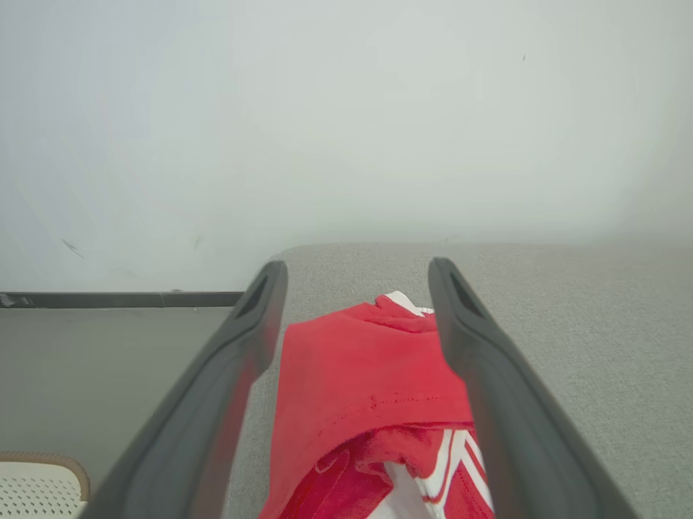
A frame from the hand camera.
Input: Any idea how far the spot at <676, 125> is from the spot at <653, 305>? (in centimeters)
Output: 51.1 cm
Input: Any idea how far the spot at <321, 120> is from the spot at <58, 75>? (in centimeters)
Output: 43.8 cm
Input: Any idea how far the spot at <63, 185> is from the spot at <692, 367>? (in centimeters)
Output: 99.1 cm
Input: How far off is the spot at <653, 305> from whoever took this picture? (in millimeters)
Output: 446 mm
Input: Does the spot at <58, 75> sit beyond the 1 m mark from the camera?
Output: No
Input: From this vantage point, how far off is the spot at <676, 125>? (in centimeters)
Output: 71.2 cm
